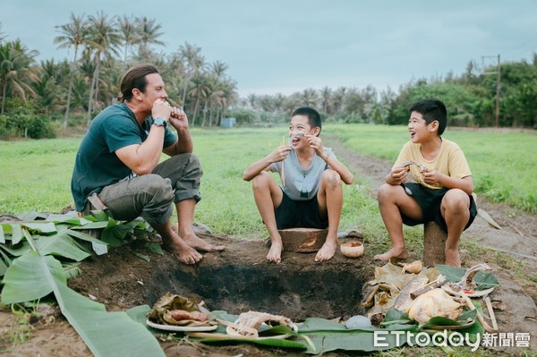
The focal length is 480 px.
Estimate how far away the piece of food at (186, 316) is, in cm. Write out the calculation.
Edges: (170, 314), (208, 317)
Real span: about 19.2 cm
Span in pixels = sqrt((208 - 170)^2 + (317 - 314)^2) = 38 px
Depth = focal length * real span / span in pixels = 480 * 19.2 / 38 = 242.5 cm
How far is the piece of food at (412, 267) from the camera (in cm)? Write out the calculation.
Edges: (402, 270), (423, 265)
Real span: about 15.4 cm
Span in pixels = sqrt((423 - 402)^2 + (270 - 265)^2) = 22 px
Depth = focal length * real span / span in pixels = 480 * 15.4 / 22 = 336.0 cm
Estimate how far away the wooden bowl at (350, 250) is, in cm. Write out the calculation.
Edges: (339, 249), (364, 249)
Real span: about 19.7 cm
Span in pixels = 364 - 339 = 25 px
Depth = focal length * real span / span in pixels = 480 * 19.7 / 25 = 378.2 cm
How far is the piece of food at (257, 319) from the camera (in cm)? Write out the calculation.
Edges: (226, 331), (295, 324)
Real span: about 35.5 cm
Span in pixels = sqrt((295 - 226)^2 + (331 - 324)^2) = 69 px
Depth = focal length * real span / span in pixels = 480 * 35.5 / 69 = 247.0 cm
